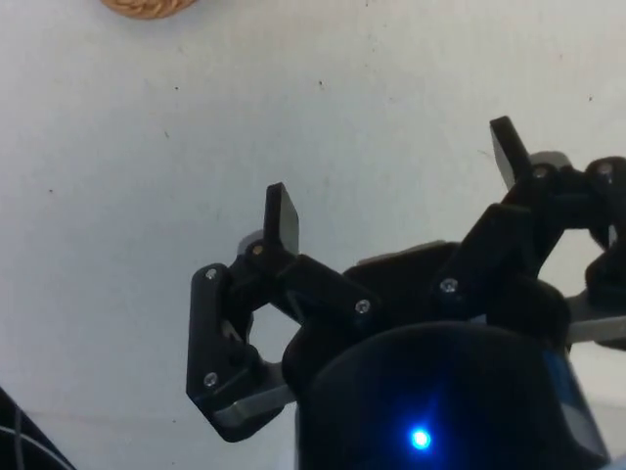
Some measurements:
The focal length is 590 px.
Work out how far the spot at pixel 30,152 is from the camera's viewpoint.
Answer:
~47.5 cm
Let me know the depth of the spot at pixel 273,61.
Answer:
~43.4 cm
Not the pixel distance, the real one: how far is the spot at pixel 20,456 from the spot at pixel 30,152?
Answer:
~42.0 cm
is the spot at pixel 162,40 further away than 18 cm from cam
Answer yes or no.
Answer:
Yes
Could you work out the distance between the spot at pixel 68,144 and the spot at pixel 162,40?
Answer:
~11.8 cm
How long would a straight line from the spot at pixel 449,108 to the spot at pixel 273,61 be?
Answer:
~14.0 cm
How far is the spot at pixel 449,108 from me, looking through this camera?
Answer:
~46.2 cm
